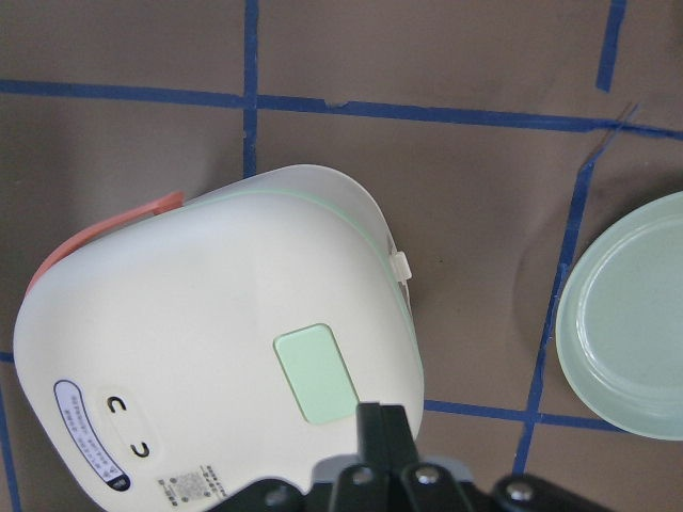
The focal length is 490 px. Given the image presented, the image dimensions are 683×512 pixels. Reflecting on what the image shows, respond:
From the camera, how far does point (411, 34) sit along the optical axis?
337mm

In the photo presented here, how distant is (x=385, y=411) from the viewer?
15.1cm

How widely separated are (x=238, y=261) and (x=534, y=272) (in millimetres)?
258

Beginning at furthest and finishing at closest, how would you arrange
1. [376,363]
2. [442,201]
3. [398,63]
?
[442,201], [398,63], [376,363]

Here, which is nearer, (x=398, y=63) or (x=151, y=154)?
(x=398, y=63)

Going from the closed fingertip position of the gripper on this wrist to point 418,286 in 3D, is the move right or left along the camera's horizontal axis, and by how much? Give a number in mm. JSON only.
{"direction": "right", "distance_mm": 46}

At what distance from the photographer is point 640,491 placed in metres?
0.429

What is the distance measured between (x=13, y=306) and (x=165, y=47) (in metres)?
0.269

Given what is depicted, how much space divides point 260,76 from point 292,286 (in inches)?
8.28

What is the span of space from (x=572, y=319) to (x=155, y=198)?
335 millimetres

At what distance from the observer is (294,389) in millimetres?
214

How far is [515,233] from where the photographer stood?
0.372 metres

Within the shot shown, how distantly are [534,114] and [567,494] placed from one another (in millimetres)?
294

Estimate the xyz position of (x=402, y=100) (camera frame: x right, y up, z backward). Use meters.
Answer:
(0.039, 0.108, -0.351)

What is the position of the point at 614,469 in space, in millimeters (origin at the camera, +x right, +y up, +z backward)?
(231, -189, -425)

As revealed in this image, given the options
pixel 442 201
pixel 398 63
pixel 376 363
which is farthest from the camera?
pixel 442 201

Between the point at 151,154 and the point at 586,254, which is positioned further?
the point at 151,154

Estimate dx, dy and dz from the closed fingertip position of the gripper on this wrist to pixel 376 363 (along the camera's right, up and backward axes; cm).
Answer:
(0.1, 1.2, -5.4)

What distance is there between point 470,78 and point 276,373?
245 millimetres

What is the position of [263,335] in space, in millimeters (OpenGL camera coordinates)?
(-36, -35, -208)

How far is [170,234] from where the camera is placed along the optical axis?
0.213 metres

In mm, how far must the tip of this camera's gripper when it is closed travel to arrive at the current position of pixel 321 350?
56

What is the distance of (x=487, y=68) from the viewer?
339mm

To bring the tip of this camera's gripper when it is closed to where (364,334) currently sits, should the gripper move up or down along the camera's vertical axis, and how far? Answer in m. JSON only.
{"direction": "up", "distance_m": 0.025}

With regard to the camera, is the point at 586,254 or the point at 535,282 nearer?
the point at 586,254

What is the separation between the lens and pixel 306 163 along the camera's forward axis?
371 mm

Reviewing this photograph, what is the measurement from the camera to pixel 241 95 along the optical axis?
35.9cm
